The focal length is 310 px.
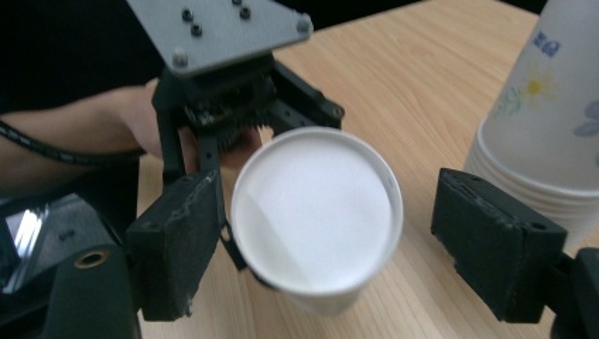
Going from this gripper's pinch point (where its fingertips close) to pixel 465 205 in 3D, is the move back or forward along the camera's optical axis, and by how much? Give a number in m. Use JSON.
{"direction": "back", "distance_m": 0.030}

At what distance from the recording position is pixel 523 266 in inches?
2.60

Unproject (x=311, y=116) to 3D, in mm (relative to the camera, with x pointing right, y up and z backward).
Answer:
(8, 32, -189)

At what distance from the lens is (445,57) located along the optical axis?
41.8 centimetres

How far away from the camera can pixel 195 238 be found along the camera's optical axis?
0.079 metres

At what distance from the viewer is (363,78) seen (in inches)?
16.19

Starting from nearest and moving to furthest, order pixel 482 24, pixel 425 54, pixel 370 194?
pixel 370 194, pixel 425 54, pixel 482 24

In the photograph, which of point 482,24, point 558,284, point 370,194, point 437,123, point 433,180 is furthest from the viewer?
point 482,24

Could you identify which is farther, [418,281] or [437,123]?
[437,123]

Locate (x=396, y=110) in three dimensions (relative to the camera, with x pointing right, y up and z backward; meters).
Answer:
(0.113, 0.067, -0.355)

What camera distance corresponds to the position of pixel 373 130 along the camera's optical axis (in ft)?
1.106

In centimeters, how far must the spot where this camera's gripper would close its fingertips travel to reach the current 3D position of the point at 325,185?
0.9

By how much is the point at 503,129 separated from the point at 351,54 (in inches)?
13.53

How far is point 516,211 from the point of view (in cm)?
7.2

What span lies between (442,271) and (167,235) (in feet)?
0.701

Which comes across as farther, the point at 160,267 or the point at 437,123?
the point at 437,123

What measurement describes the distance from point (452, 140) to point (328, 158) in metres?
0.235

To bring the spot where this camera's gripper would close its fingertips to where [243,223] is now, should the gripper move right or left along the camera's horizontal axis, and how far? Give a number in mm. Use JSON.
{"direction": "left", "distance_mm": 30}

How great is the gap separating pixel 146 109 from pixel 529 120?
23.6cm

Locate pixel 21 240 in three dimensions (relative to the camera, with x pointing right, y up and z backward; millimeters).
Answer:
(-1020, -264, -1123)

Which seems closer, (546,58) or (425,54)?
(546,58)

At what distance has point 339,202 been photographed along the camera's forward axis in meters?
0.118

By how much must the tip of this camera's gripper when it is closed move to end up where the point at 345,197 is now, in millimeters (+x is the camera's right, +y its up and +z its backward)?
(9, -4, -7)

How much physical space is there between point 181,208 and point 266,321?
0.173 meters

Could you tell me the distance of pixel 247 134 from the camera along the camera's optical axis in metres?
0.209

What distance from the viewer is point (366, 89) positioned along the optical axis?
0.392 meters

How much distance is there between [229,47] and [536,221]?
12.4 cm
